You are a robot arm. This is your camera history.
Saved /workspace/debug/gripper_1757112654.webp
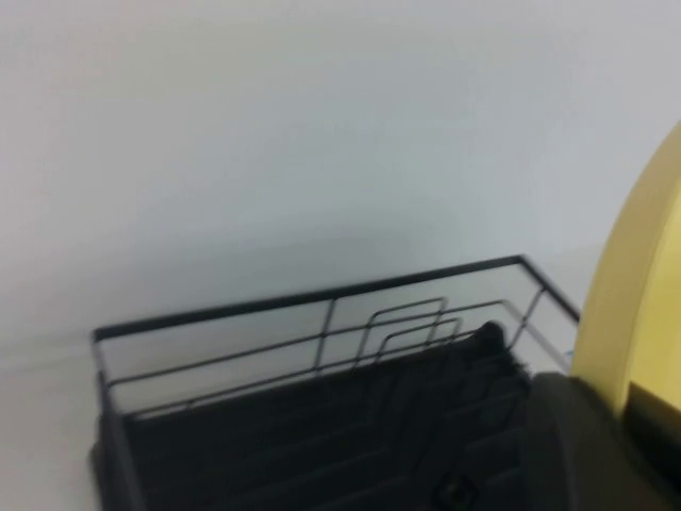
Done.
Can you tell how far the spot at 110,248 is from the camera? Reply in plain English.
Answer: Roughly 53.4 cm.
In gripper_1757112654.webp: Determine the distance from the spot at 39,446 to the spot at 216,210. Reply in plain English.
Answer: Looks like 24.7 cm.
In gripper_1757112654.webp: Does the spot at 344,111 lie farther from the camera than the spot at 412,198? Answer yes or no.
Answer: No.
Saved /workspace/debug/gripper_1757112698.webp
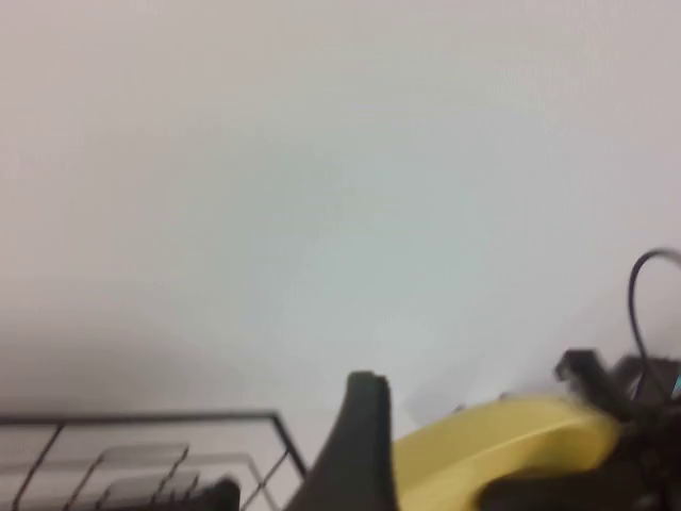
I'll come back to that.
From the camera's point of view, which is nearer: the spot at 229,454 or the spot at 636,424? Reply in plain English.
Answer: I'd say the spot at 636,424.
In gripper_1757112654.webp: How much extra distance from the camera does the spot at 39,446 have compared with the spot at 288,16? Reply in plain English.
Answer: By about 9.5 cm.
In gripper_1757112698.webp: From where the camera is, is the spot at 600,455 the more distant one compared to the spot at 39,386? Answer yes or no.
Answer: No.
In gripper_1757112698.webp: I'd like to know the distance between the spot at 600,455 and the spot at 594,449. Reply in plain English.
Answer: 0.7 cm or so.
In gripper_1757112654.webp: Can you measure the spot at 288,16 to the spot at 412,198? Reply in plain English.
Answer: About 22.7 cm apart.
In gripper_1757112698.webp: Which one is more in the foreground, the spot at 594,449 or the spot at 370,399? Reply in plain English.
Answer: Closer: the spot at 370,399
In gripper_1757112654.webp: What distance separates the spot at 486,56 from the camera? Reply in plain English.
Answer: That's 53.4 cm.
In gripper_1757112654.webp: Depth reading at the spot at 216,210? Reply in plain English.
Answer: 54.7 cm, roughly.
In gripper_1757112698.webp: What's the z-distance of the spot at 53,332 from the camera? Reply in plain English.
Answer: I'd estimate 51.7 cm.
